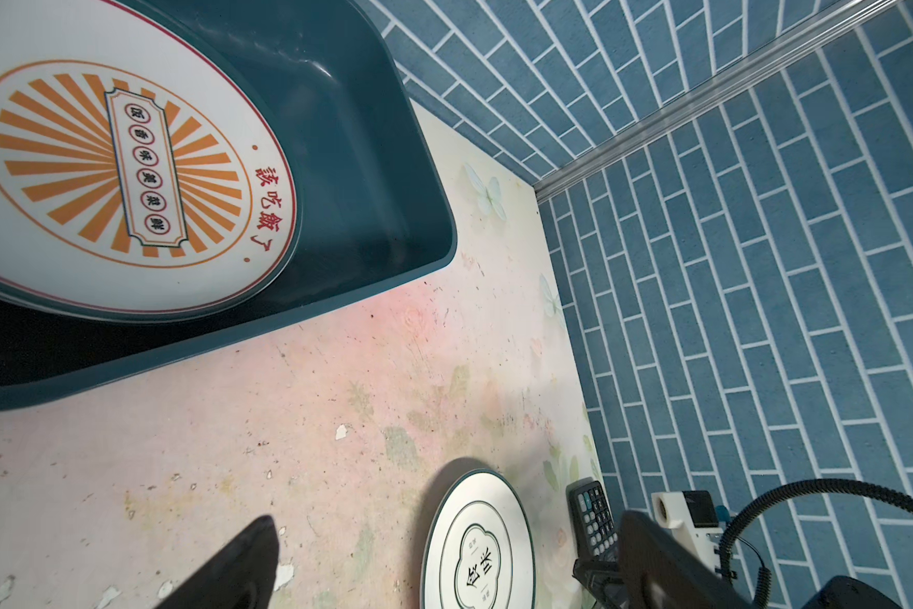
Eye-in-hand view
Question: Would carrying the white plate at 479,566 to the top plate at 130,208 move it farther from the camera or closer to the camera?
Answer: Closer.

Question: Using the white plate at 479,566 as the anchor, say whether the top plate at 130,208 is right or left of it in the image.
Answer: Left.

Question: Which is it in the photo: is the white plate at 479,566 up or down from the top plate at 130,208?
Answer: Down.

